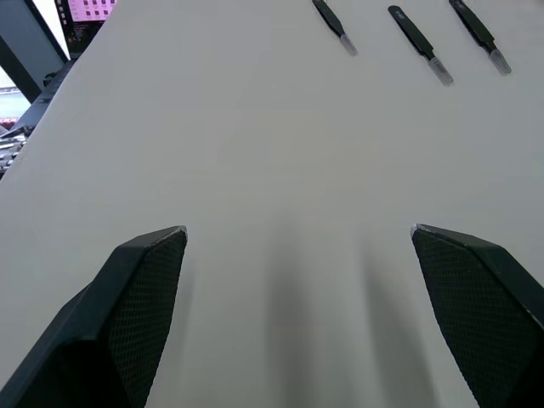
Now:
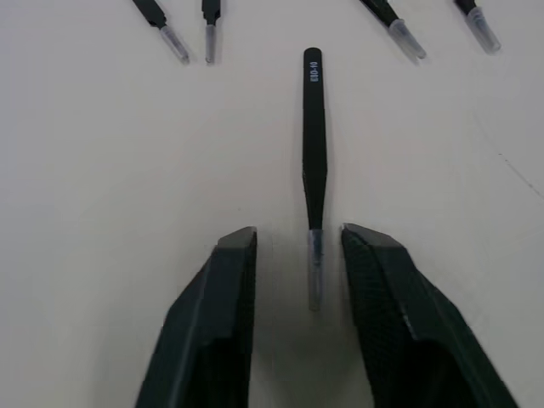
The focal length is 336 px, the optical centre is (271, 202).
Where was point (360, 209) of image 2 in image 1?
out of view
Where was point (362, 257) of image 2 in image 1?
on the gripper
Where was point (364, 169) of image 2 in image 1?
out of view
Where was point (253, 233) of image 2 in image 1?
on the gripper
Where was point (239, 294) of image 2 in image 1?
on the gripper
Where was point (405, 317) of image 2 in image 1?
on the gripper
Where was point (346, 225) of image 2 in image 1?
on the gripper
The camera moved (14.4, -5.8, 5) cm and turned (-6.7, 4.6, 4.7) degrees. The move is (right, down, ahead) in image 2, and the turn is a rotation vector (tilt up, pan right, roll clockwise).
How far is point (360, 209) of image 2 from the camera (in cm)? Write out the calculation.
Match in image 1: out of view, so can't triangulate
Depth by eye ≈ 10.7 cm
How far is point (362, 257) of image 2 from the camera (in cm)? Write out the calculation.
Match in image 1: it moves with the camera, so can't triangulate
Depth by eye ≈ 8.0 cm
